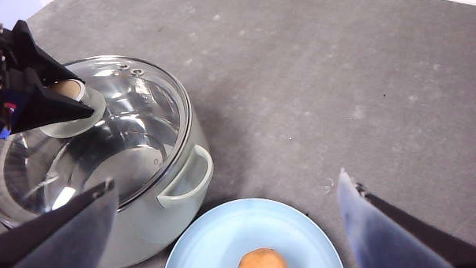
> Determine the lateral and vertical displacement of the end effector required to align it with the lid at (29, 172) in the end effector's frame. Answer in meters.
Left 0.247 m / down 0.149 m
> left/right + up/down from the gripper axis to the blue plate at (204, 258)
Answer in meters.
Left 0.029 m / down 0.235 m
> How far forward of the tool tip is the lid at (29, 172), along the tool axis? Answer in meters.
0.275 m
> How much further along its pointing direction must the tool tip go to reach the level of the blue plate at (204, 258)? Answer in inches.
8.7 in
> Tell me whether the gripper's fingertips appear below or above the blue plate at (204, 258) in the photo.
Above
